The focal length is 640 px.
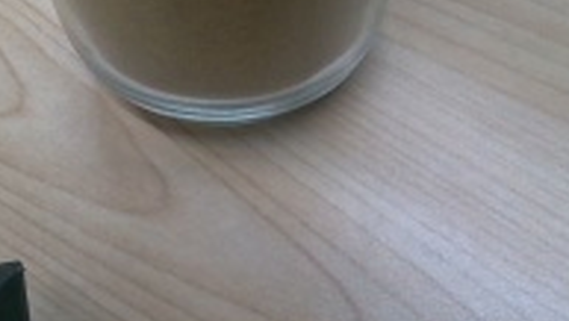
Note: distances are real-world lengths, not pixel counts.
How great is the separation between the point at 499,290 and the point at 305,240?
30 millimetres

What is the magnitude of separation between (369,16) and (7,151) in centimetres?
6.3

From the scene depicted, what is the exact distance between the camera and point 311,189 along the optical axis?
0.334 ft

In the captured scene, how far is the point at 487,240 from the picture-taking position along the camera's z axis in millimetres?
97

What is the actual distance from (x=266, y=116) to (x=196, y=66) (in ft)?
0.052

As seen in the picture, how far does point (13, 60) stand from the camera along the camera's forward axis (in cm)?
11.7

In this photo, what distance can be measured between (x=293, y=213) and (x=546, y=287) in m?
0.039

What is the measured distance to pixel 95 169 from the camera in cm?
10.4

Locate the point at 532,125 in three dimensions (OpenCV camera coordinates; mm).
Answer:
(42, -6, 109)

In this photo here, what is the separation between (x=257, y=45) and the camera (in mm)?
93

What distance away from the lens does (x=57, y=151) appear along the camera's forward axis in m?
0.106

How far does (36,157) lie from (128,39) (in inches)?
1.07

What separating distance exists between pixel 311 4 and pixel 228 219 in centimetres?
3.4

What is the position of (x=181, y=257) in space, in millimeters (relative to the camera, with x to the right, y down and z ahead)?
(-15, 15, 95)

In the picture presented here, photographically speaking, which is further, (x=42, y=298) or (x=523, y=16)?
(x=523, y=16)

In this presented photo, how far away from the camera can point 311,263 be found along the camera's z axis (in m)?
0.095

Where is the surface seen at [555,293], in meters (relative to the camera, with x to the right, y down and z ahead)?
(0.040, 0.019, 0.092)

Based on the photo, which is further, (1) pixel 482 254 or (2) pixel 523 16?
(2) pixel 523 16

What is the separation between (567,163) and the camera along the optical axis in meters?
0.105

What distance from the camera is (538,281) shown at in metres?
0.093
